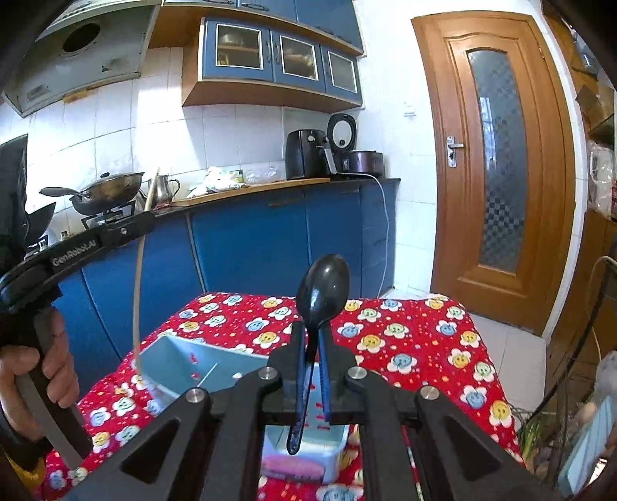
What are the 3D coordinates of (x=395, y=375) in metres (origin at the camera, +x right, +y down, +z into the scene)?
(0.108, 0.135, 0.262)

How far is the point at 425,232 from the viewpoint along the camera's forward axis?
1351 millimetres

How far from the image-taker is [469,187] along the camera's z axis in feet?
3.360

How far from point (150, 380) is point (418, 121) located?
157.4 cm

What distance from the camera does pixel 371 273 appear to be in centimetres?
141.3

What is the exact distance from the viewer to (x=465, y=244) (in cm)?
114.9

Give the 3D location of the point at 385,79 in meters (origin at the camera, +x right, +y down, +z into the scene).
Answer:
(0.497, -1.225, 1.116)

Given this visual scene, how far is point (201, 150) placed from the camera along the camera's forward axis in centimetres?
103.1

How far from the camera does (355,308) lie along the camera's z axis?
0.419 metres

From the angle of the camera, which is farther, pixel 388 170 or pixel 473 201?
pixel 388 170

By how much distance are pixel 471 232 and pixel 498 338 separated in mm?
628

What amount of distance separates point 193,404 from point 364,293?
4.605 feet

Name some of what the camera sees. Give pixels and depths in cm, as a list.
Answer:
- black spoon [323,285]: 11.7 cm
- red smiley-flower cloth [405,332]: 34.2 cm

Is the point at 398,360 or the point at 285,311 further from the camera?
the point at 285,311

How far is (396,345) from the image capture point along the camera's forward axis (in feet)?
1.032

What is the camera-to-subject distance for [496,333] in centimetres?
99.8

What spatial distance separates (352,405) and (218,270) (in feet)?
2.489

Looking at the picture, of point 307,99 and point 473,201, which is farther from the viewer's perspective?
point 307,99
